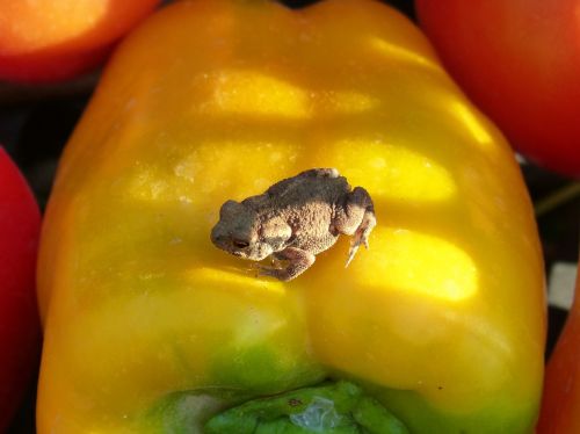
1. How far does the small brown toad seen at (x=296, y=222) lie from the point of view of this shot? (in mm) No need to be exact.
212
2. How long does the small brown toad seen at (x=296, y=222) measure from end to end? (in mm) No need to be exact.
25
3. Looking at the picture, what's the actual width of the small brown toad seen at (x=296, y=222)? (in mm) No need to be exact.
14
